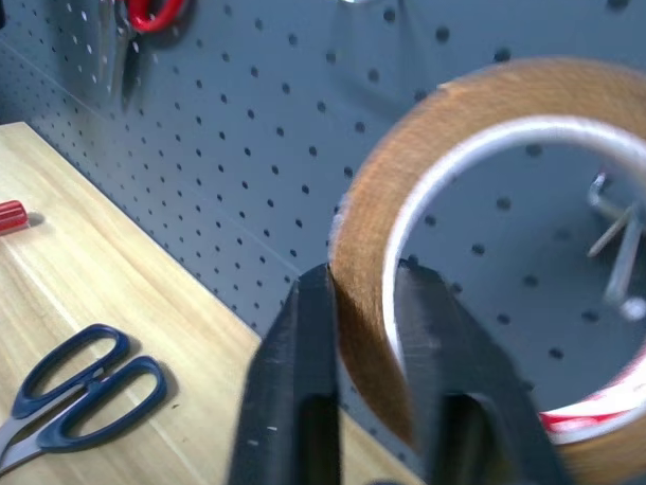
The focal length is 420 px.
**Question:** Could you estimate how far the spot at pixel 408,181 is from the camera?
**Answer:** 3.6 inches

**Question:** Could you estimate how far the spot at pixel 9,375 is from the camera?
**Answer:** 11.1 inches

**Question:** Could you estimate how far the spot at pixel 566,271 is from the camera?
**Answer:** 6.6 inches

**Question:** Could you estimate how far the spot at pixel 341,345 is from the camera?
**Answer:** 3.7 inches

